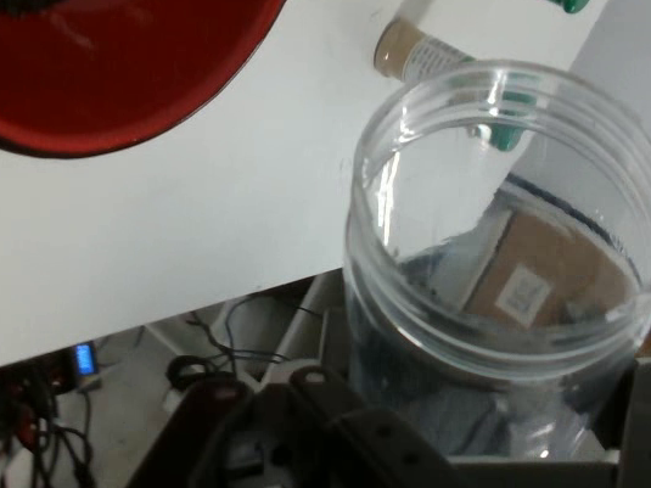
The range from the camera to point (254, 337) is 1589 mm.
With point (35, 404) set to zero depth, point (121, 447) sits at 882 mm.
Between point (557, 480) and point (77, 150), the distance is 180 mm.
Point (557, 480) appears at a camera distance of 111 mm.
